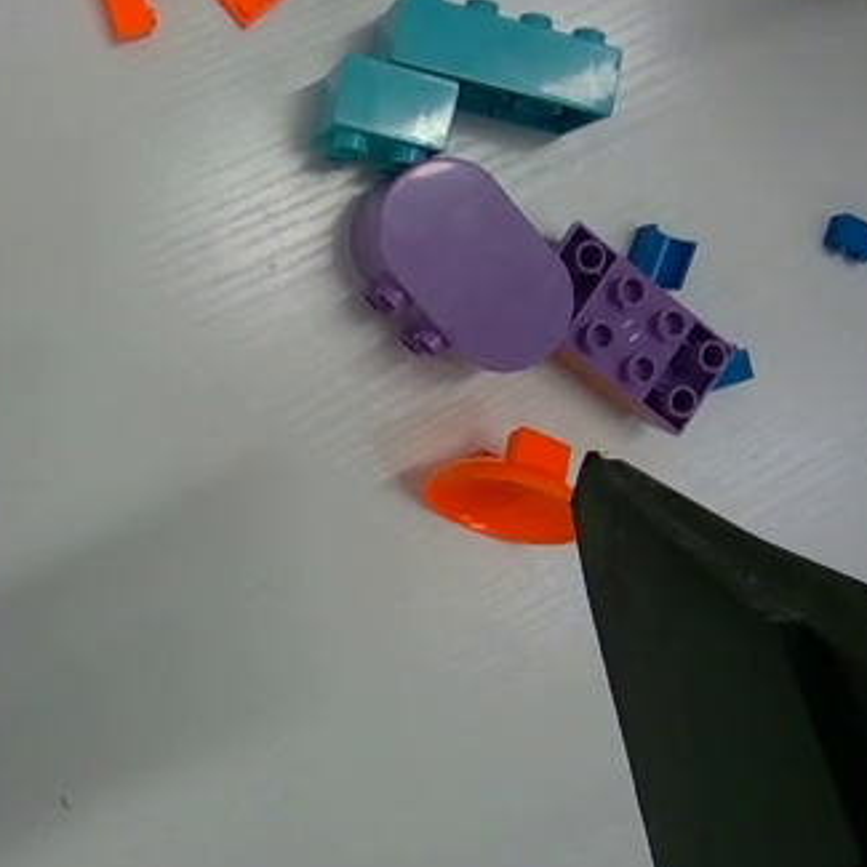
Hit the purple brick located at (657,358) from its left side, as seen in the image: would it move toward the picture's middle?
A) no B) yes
A) no
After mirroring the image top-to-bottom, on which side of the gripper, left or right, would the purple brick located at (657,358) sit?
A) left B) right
B) right
